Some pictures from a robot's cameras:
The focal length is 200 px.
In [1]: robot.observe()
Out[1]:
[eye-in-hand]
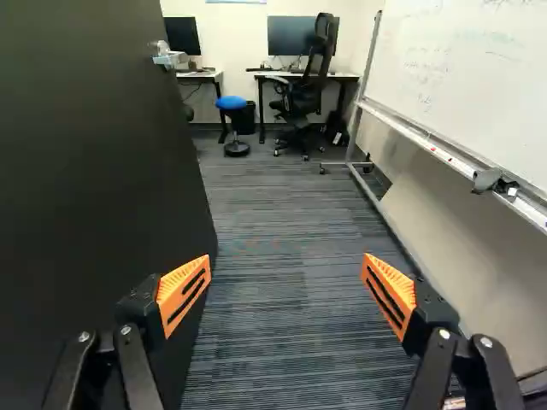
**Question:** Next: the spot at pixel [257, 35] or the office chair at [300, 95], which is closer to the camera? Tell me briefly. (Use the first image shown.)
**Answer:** The office chair at [300, 95] sits closer.

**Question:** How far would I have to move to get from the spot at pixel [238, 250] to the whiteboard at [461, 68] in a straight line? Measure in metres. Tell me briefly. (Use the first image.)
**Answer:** It's about 1.40 m.

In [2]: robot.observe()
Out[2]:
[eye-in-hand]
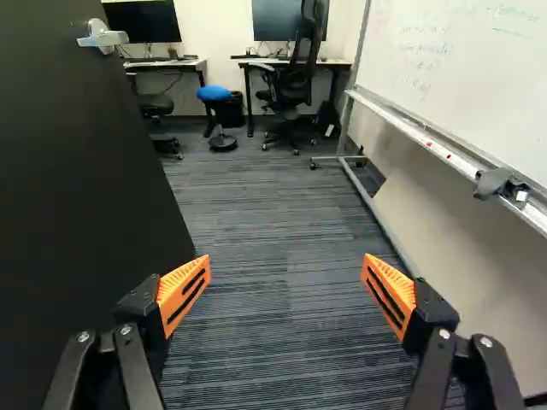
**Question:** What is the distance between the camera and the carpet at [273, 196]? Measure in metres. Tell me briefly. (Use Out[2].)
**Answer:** That's 1.65 m.

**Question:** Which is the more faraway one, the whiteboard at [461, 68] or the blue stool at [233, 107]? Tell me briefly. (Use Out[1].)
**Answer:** The blue stool is the more distant one.

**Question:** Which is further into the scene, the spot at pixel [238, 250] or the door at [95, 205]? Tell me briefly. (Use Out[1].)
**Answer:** Farther: the spot at pixel [238, 250]

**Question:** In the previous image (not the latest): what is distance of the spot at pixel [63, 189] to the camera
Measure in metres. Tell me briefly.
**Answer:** 0.29 m.

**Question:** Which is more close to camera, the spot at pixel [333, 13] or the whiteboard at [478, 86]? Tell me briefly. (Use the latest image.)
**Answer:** The whiteboard at [478, 86] is in front.

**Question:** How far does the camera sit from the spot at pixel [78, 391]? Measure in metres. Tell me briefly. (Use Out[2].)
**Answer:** I'd estimate 0.08 m.

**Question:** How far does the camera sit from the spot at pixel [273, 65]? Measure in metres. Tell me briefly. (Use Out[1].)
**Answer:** About 2.65 m from the camera.

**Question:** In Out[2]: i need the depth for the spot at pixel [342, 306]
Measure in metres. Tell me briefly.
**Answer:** It's 0.99 m away.

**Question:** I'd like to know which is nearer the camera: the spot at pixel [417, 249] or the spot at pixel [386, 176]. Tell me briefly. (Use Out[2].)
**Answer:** The spot at pixel [417, 249] is the nearer one.

